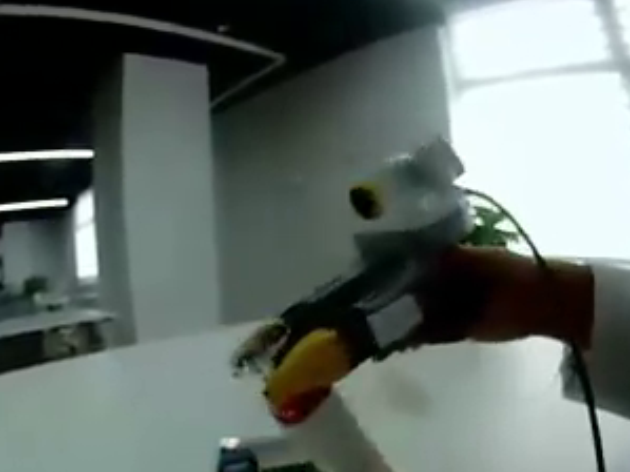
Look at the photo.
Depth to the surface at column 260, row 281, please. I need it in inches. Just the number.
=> 152.9
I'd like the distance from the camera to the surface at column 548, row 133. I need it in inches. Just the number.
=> 92.2
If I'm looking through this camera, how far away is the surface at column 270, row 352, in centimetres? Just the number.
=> 25.7
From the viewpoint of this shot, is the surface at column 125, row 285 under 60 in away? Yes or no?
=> No.
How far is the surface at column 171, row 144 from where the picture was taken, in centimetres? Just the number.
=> 305.4
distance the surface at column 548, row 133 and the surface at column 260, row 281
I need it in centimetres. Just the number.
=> 261.8
